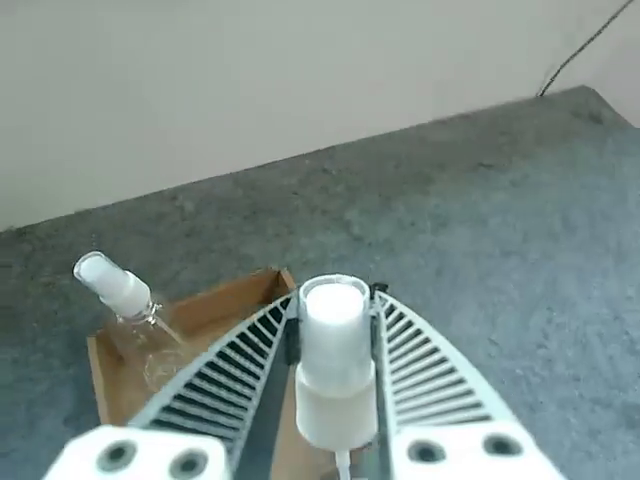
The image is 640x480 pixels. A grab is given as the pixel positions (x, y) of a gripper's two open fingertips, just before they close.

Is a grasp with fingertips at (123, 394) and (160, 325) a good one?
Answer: No

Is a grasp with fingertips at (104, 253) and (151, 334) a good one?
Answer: Yes

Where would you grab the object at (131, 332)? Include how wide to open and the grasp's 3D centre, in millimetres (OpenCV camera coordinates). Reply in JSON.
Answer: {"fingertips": [[99, 339], [151, 261]], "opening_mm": 55, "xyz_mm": [-111, 34, 261]}

